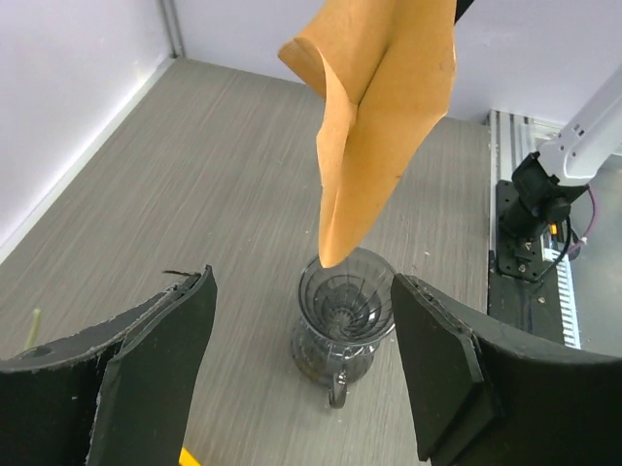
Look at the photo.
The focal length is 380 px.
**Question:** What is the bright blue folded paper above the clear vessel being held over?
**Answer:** The folded paper is tan-orange, not bright blue, and it is over the clear vessel.

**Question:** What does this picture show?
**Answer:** A wrist camera view shows dark gripper fingers over a wood-grain table with a clear, ribbed cone-shaped vessel with a handle, a folded tan paper piece above it, and part of another robot arm at the right.

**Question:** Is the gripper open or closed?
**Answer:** The gripper is open, with a wide gap between its two dark fingers.

**Question:** For point (x=542, y=439) and point (x=512, y=70), whose distance to the camera is larger?
**Answer:** Point (x=512, y=70), by depth.

**Question:** how far apart the filter at pixel (x=384, y=116) and the dripper at pixel (x=345, y=316)
(in inches)
**Answer:** I get 12.8 inches.

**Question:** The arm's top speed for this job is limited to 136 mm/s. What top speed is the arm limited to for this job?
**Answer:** The arm is limited to 136 mm/s.

**Question:** Depth reading at the dripper at pixel (x=345, y=316) in inches?
**Answer:** Its depth is about 17.0 inches.

**Question:** What's the z-distance of the filter at pixel (x=384, y=116) from the camera in inches?
**Answer:** I'd estimate 5.3 inches.

